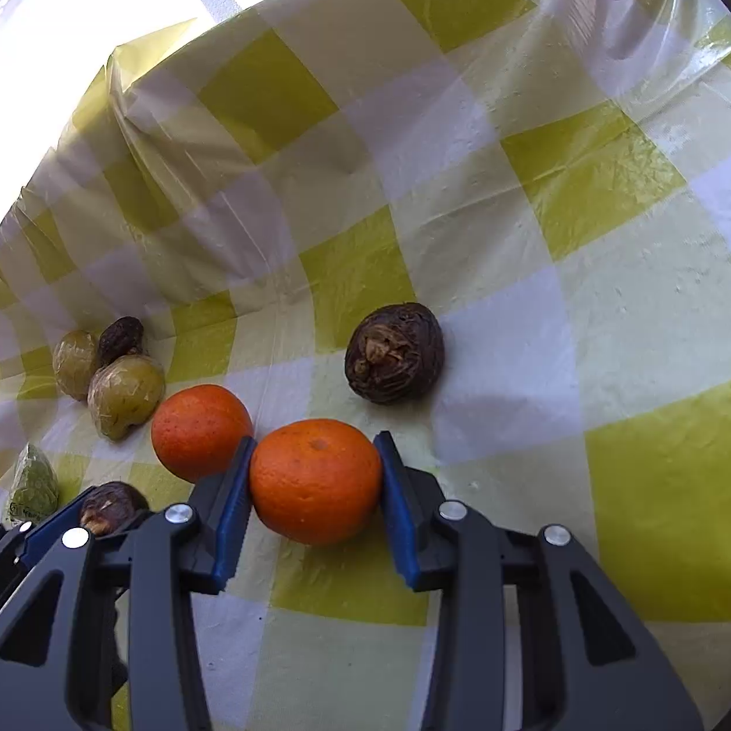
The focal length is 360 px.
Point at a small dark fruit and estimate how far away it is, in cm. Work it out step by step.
Position in the image: (394, 359)
Endpoints: (344, 359), (444, 347)
Span in pixels = √((444 - 344)² + (359 - 347)²) = 101 px
Real span ≈ 3.7 cm
Depth = focal length × real span / span in pixels = 360 × 3.7 / 101 = 13.2 cm
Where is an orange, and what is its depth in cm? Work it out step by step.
Position in the image: (317, 472)
Endpoints: (249, 481), (381, 481)
Span in pixels = 381 - 249 = 132 px
Real span ≈ 3.7 cm
Depth = focal length × real span / span in pixels = 360 × 3.7 / 132 = 10.1 cm
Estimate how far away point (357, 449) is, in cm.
9.9
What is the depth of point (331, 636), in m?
0.093
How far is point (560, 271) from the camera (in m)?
0.091
